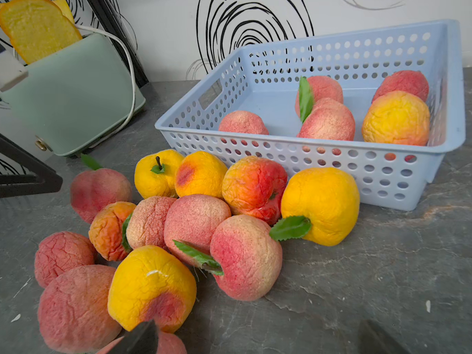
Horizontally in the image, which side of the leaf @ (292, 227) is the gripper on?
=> left
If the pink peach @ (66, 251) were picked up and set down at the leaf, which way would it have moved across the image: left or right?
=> right
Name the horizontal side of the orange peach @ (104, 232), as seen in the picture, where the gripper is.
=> right
